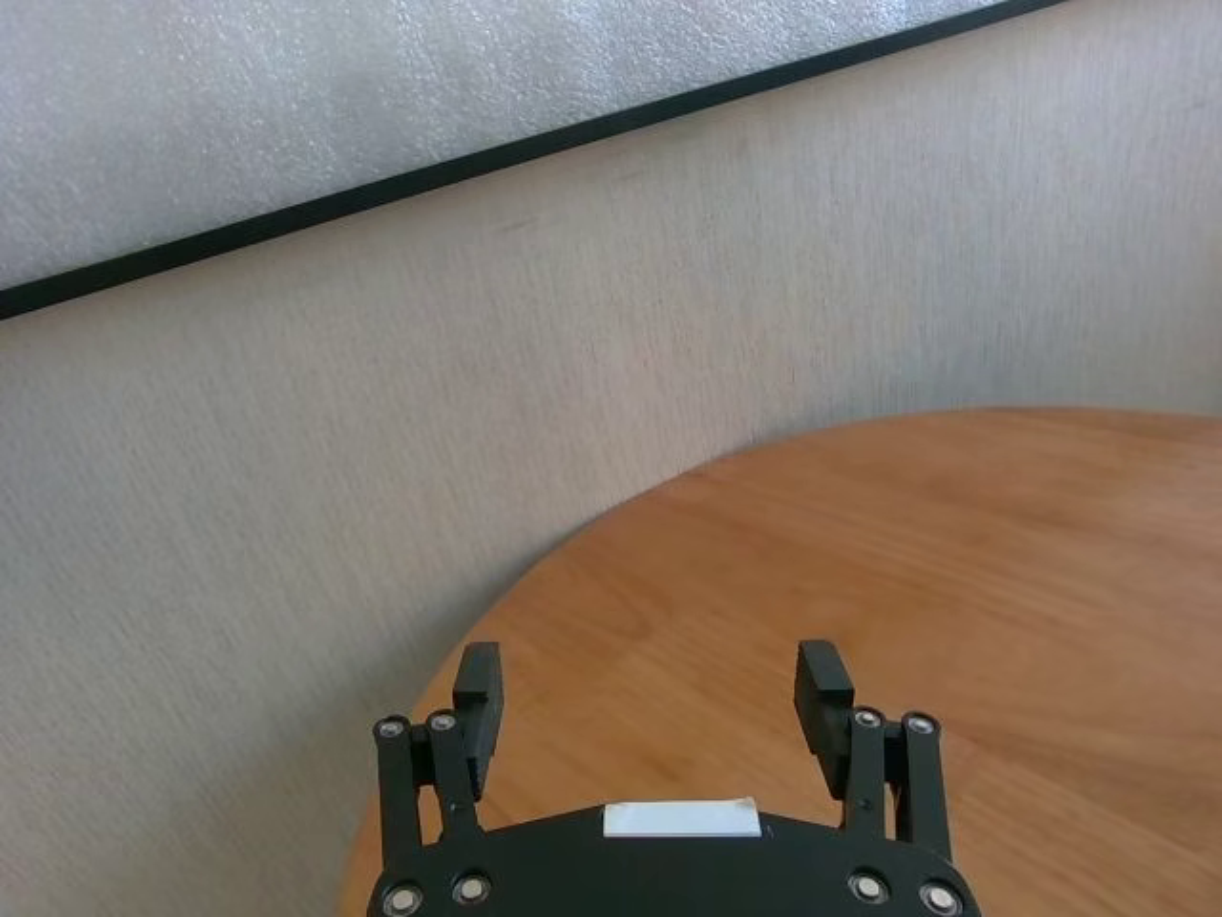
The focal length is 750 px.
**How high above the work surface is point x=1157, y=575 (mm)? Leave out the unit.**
0

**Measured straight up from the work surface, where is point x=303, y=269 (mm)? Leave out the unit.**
219

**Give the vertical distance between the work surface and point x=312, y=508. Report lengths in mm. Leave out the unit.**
91

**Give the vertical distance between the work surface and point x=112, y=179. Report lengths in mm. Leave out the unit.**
282

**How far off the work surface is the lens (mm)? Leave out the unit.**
284

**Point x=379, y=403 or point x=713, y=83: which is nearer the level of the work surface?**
point x=379, y=403

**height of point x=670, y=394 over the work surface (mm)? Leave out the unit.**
63

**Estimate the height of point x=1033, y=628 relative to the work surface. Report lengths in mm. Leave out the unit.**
0

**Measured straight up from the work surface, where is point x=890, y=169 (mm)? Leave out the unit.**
159

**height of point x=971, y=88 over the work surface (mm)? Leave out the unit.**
195

